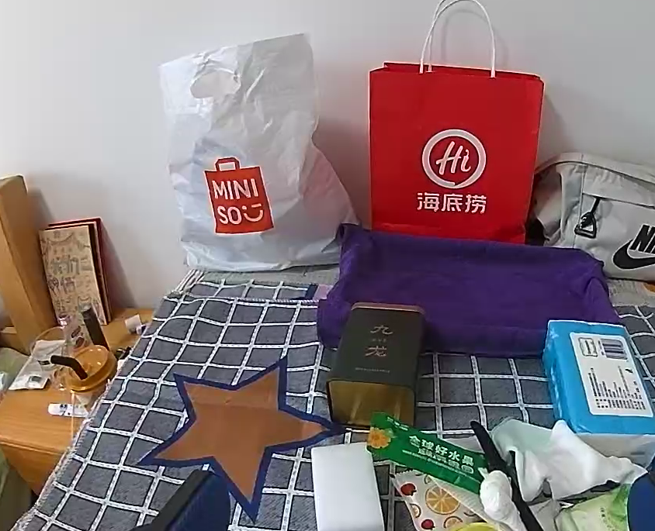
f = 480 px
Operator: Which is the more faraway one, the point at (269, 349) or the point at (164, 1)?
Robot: the point at (164, 1)
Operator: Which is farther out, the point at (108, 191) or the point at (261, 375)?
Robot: the point at (108, 191)
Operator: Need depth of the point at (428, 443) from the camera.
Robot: 35.1 centimetres
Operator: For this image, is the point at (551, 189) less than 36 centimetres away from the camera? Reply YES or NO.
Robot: NO
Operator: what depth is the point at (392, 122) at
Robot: 61.1 centimetres
